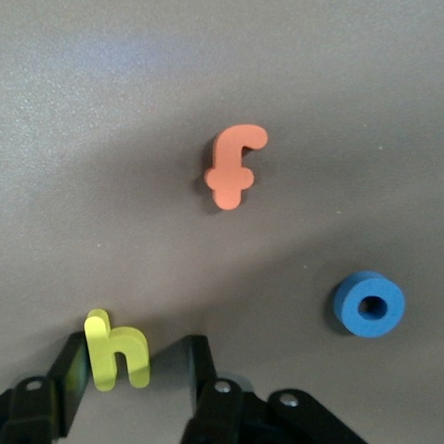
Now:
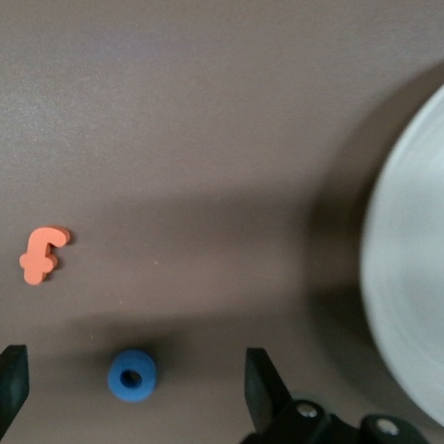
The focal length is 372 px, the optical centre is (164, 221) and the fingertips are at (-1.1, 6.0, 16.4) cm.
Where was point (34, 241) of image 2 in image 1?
[225, 148]
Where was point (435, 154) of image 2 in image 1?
out of view
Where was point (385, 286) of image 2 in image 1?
out of view
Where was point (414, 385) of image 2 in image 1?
out of view
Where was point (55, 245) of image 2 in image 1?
[253, 148]
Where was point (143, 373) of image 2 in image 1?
[386, 296]
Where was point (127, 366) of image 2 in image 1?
[366, 290]
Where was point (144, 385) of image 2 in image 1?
[392, 310]
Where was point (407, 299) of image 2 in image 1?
out of view
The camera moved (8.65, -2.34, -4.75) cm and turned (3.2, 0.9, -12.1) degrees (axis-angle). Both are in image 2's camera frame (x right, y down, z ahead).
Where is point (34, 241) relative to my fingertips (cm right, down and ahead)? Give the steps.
In image 1: (225, 148)
Lens distortion: small
Corrected for the turn = (225, 148) rotated by (-3.2, -0.9, 12.1) degrees = (230, 183)
Shift in x = 230 - 34 = 196 px
Pixels from centre = 230 - 164 = 66 px
Depth = (focal length × move right - pixels from centre × move ahead) / shift = (372 × 8.65 - 66 × (-4.75)) / 196 = (3217.8 - (-313.5)) / 196 = 3531.3 / 196 = 18.0 cm
Right of the camera = (x - centre x) × depth / focal length = (34 - 164) × 18.0 / 372 = -6.3 cm
Down from the camera = (y - centre y) × depth / focal length = (241 - 221) × 18.0 / 372 = 1.0 cm
Offset = (right, down, depth) - fingertips = (-6.3, 1.0, 18.0) - (-1.1, 6.0, 16.4) = (-5.2, -5.0, 1.6) cm
Would closing now pinch that exact spot? no
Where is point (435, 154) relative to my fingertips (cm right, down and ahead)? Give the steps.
In image 1: out of view, so can't triangulate
Depth ≈ 16.5 cm
Right of the camera ≈ 12.2 cm
Down from the camera ≈ -3.0 cm
Offset = (right, down, depth) - fingertips = (12.2, -3.0, 16.5) - (-1.1, 6.0, 16.4) = (13.3, -9.0, 0.1) cm
Would closing now pinch that exact spot? no
